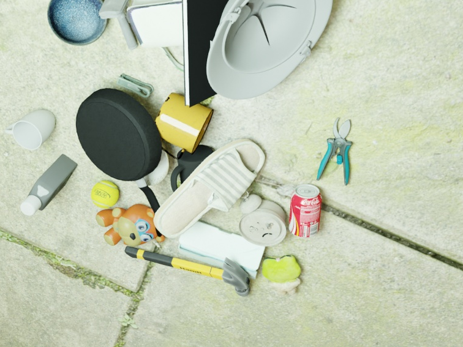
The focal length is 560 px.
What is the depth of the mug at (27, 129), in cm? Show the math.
Edges: (50, 110), (17, 143)
Actual size ≈ 10.5 cm
Size in pixels = √((50 - 17)² + (143 - 110)²) = 47 px
Distance = focal length × actual size / size in pixels = 560 × 10.5 / 47 = 125.1 cm
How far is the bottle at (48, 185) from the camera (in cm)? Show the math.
Edges: (71, 159), (23, 213)
Actual size ≈ 16.6 cm
Size in pixels = √((71 - 23)² + (213 - 159)²) = 72 px
Distance = focal length × actual size / size in pixels = 560 × 16.6 / 72 = 129.1 cm
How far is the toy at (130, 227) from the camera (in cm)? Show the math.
Edges: (97, 223), (154, 213)
Actual size ≈ 13.7 cm
Size in pixels = √((154 - 97)² + (223 - 213)²) = 58 px
Distance = focal length × actual size / size in pixels = 560 × 13.7 / 58 = 132.3 cm
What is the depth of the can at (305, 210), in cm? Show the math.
Edges: (308, 184), (302, 237)
Actual size ≈ 11.3 cm
Size in pixels = √((308 - 302)² + (237 - 184)²) = 53 px
Distance = focal length × actual size / size in pixels = 560 × 11.3 / 53 = 119.4 cm
